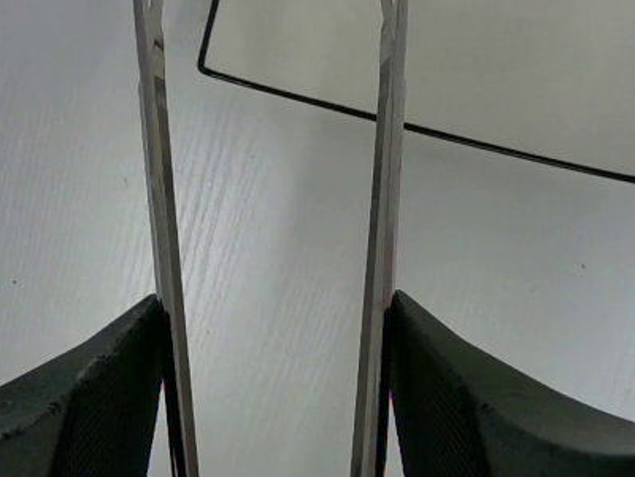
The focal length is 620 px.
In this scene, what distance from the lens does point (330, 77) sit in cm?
29.0

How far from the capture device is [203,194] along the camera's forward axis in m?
0.303

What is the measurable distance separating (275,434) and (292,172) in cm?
13.5

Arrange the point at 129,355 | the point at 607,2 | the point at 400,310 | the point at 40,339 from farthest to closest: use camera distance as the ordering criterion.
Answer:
1. the point at 40,339
2. the point at 607,2
3. the point at 400,310
4. the point at 129,355

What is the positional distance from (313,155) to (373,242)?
5.2 centimetres

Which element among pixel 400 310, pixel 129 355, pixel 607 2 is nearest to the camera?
pixel 129 355

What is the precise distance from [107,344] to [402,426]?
0.062 m

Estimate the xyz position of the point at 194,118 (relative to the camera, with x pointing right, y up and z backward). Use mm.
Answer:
(-60, 58, -298)

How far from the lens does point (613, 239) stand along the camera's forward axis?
1.024 feet

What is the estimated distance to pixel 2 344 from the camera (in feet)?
1.021

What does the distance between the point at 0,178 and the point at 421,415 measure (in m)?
0.264

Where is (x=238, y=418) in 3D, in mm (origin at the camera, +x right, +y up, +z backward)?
(-41, -93, -320)

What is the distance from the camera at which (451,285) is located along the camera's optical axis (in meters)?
0.313

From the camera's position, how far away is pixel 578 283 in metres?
0.315

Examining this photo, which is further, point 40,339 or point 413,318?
point 40,339

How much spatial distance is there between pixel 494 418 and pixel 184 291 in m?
0.247

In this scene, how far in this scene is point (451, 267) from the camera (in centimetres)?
31.2

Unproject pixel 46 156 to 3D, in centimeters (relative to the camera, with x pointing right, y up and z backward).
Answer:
(-13.4, 4.0, -29.8)

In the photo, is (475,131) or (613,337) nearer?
(475,131)

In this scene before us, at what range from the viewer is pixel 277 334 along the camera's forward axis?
1.031ft

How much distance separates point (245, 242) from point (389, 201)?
74 millimetres

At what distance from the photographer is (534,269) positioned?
0.313m
